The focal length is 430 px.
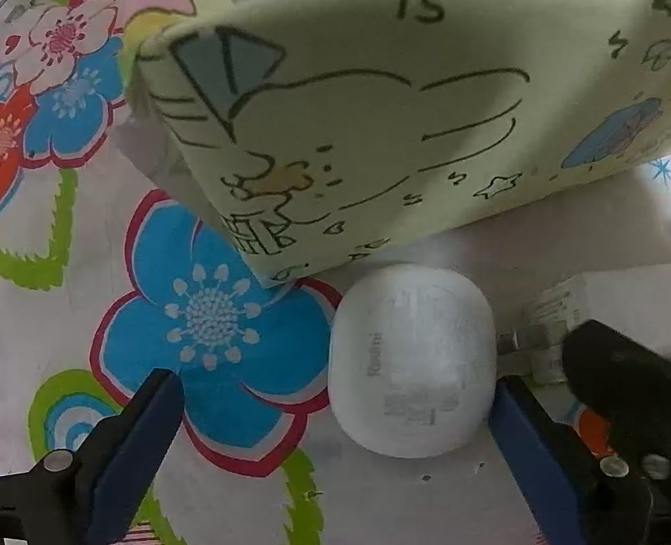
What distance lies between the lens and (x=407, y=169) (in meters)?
0.075

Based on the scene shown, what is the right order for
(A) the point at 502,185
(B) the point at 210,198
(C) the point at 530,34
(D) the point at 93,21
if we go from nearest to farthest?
(C) the point at 530,34 → (B) the point at 210,198 → (A) the point at 502,185 → (D) the point at 93,21

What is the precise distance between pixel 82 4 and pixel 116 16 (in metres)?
0.039

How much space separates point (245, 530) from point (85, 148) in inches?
6.08

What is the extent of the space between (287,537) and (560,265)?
0.123m

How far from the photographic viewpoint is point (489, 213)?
0.120 meters

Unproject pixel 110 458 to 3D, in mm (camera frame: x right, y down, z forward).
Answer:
(-46, 39, 72)

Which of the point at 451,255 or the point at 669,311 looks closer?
the point at 669,311

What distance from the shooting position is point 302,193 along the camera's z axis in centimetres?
7.2

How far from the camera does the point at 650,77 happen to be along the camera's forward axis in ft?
0.201

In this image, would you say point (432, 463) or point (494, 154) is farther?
point (432, 463)

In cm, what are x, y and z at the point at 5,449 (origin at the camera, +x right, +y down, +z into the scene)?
(-12.6, 6.9, 11.5)

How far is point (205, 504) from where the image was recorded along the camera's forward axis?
0.369ft

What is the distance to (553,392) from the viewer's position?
4.66 inches

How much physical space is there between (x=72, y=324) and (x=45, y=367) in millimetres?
20

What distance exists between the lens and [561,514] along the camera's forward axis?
63 millimetres

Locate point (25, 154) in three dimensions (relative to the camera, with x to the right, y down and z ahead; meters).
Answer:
(-0.140, -0.052, 0.148)

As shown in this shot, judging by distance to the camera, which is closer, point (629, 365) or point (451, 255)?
point (629, 365)

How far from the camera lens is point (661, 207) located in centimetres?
13.3

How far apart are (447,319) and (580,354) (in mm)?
36

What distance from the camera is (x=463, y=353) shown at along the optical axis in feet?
0.340

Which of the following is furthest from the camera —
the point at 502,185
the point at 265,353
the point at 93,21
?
the point at 93,21

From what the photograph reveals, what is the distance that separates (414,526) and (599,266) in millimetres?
105
